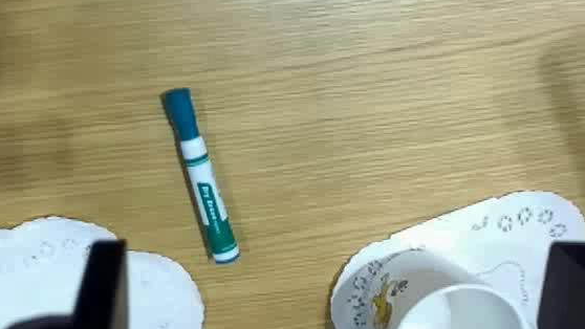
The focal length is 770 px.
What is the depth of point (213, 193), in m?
0.54
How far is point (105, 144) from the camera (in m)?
0.55
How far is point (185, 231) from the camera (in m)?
0.57
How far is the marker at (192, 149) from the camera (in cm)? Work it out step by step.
Actual span ≈ 13.3 cm
Endpoints: (173, 89), (227, 262)
Span in the image = √((227 - 173)² + (262 - 89)²) = 181 px
Distance from the camera = focal length · actual span / span in the image = 770 · 13.3 / 181 = 56.6 cm
